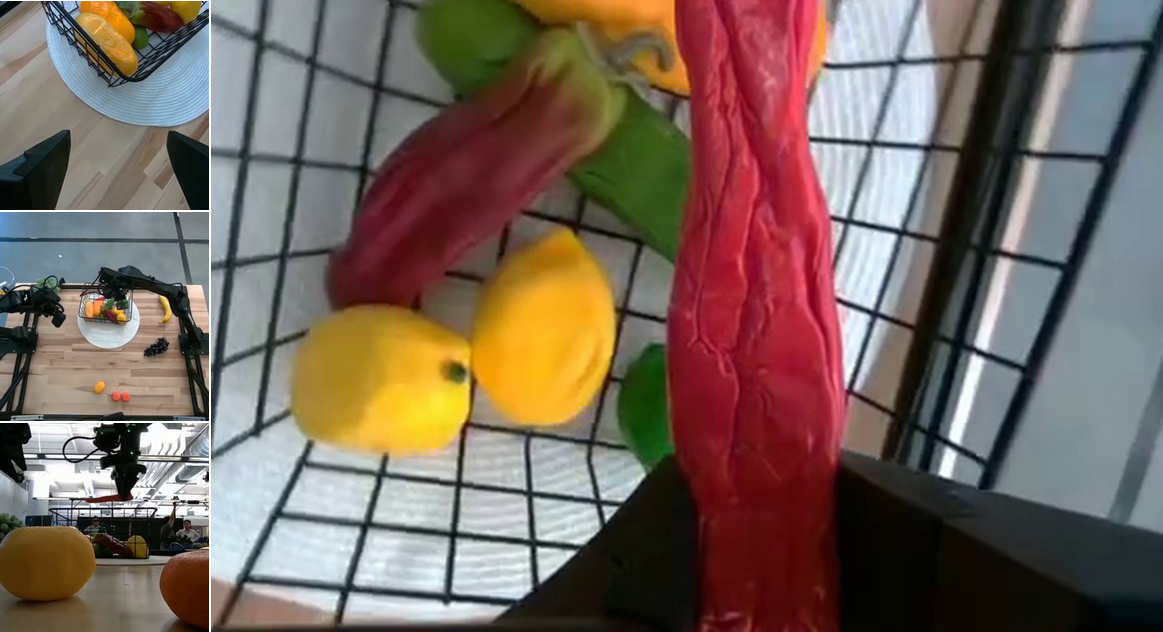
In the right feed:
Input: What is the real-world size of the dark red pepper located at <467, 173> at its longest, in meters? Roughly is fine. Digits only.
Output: 0.11
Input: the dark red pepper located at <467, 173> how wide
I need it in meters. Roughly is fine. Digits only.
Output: 0.04
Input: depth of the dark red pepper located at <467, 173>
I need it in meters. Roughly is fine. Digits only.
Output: 0.20
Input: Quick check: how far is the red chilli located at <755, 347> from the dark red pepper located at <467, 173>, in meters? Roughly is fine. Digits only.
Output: 0.14
